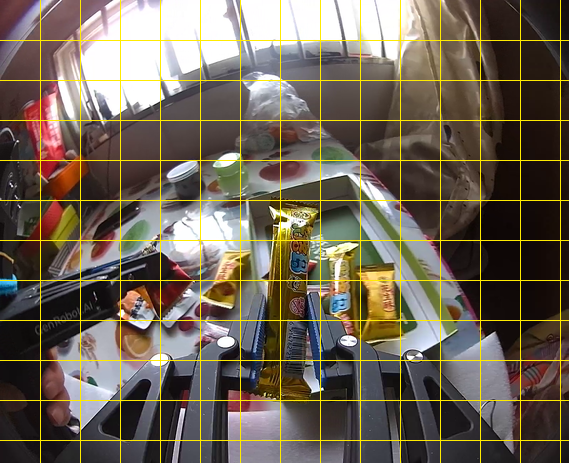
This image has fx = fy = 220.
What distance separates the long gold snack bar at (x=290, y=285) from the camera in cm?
11.6 centimeters
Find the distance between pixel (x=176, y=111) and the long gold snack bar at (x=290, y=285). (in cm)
66.3 centimeters
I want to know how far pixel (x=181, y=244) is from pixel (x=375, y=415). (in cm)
32.7 centimeters
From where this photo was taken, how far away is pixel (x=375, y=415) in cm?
4.2 centimeters
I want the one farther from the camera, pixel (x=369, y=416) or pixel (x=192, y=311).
Pixel (x=192, y=311)
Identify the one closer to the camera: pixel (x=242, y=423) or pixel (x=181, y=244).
Pixel (x=242, y=423)
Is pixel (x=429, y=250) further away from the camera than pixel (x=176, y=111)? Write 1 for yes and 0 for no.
0
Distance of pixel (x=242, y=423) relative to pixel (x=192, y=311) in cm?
13.5 centimeters
